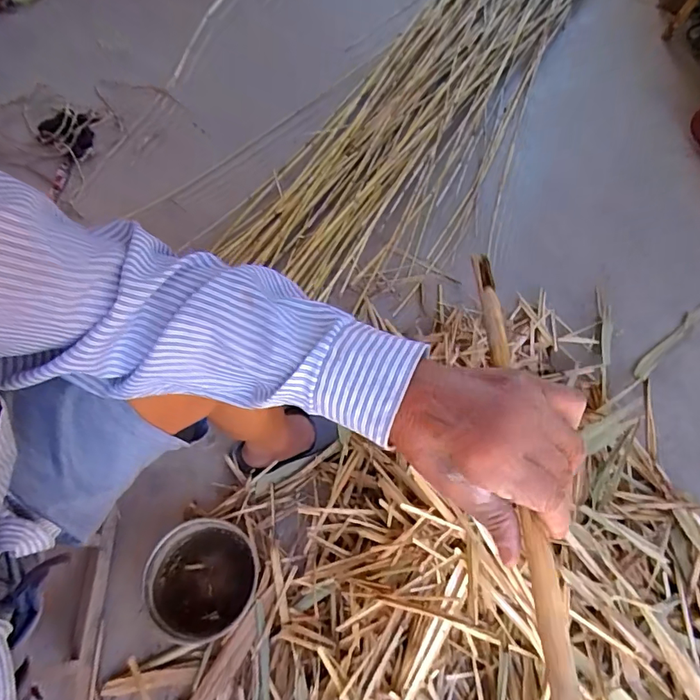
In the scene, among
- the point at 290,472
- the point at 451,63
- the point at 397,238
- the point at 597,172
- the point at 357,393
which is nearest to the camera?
the point at 357,393

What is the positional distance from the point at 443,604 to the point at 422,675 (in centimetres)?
10.8

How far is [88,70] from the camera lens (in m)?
1.443

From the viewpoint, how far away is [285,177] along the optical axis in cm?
120.8

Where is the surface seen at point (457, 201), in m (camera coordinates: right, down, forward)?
(0.270, -0.374, 1.180)

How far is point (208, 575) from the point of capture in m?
0.728

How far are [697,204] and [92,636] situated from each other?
1520mm

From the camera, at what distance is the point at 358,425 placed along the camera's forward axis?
1.008 ft

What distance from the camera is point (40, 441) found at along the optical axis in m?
0.423

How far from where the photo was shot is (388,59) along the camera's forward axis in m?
1.451

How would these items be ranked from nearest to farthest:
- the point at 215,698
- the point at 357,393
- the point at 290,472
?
1. the point at 357,393
2. the point at 215,698
3. the point at 290,472

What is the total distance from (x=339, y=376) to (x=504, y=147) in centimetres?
127.0

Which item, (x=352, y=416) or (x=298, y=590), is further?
(x=298, y=590)

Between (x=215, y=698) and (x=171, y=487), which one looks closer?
(x=215, y=698)

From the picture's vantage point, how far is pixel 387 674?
652 mm

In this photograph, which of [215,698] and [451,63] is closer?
[215,698]

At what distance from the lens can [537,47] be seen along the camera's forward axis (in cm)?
148.2

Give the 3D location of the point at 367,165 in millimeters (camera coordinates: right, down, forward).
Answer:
(45, -470, 1194)

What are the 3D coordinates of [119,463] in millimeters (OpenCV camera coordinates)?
(-229, 112, 466)

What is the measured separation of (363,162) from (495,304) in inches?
37.42

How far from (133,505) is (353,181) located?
86.2 cm

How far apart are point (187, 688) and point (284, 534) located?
0.243 m

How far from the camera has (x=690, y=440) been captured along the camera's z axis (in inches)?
34.76
